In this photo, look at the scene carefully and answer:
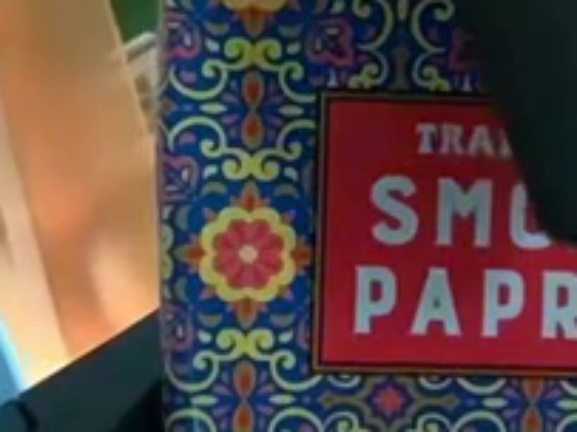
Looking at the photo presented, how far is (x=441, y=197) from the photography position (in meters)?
0.069

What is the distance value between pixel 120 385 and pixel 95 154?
249 mm

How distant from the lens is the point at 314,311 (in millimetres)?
72

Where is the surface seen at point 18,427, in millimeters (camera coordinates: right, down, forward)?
(-20, 16, 75)

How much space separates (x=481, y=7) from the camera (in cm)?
5.9

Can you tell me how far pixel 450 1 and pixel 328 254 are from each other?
0.069 ft

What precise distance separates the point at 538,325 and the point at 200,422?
0.027 metres

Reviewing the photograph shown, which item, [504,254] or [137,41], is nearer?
[504,254]

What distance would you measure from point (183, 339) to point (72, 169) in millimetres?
266

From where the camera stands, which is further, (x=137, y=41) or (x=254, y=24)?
(x=137, y=41)

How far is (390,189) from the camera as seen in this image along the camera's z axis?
70 millimetres

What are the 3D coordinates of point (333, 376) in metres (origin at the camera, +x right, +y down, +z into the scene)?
(0.004, 0.012, 0.072)

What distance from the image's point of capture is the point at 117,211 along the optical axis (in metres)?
0.318

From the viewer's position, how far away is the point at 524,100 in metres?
0.060

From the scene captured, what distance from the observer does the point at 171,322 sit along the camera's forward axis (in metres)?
0.074

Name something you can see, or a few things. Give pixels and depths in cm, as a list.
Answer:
- paprika tin (552,257): 6.9 cm

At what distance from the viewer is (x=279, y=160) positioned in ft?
0.233
